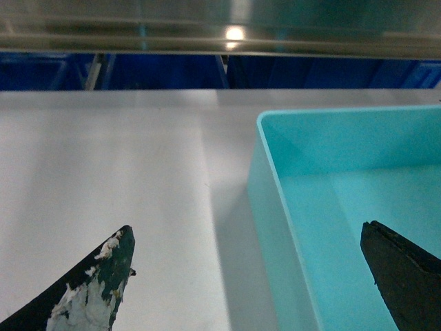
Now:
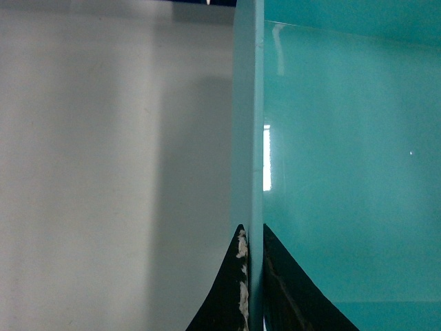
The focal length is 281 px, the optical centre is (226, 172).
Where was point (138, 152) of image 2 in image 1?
[203, 221]
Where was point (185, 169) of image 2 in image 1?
[245, 235]
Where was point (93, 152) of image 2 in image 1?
[165, 223]
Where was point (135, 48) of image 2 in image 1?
[191, 131]
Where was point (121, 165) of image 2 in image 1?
[190, 234]
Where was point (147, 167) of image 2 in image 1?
[212, 234]
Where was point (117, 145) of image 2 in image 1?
[185, 216]
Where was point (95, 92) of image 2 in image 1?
[162, 171]
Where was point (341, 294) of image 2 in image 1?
out of view
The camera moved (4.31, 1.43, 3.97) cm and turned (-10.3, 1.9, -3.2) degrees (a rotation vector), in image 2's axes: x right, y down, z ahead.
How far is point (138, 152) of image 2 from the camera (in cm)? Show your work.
Same point in image 1: (203, 221)
Lens distortion: small
Corrected for the turn = (203, 221) rotated by (10.3, -1.9, 3.2) degrees = (193, 168)
Disparity in x = 193 − 138 = 55 px
Pixels from centre = 193 − 226 = -33 px
Depth = (focal length × move right − pixels from centre × move ahead) ÷ disparity = (281 × 4.31 − (-33) × 3.97) ÷ 55 = (1211.11 − (-131.01)) ÷ 55 = 1342.12 ÷ 55 = 24.4 cm
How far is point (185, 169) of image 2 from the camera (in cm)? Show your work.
Same point in image 1: (245, 235)
Lens distortion: small
Corrected for the turn = (245, 235) rotated by (10.3, -1.9, 3.2) degrees = (233, 184)
Disparity in x = 233 − 185 = 48 px
Pixels from centre = 233 − 226 = 7 px
Depth = (focal length × move right − pixels from centre × move ahead) ÷ disparity = (281 × 4.31 − 7 × 3.97) ÷ 48 = (1211.11 − 27.79) ÷ 48 = 1183.32 ÷ 48 = 24.7 cm
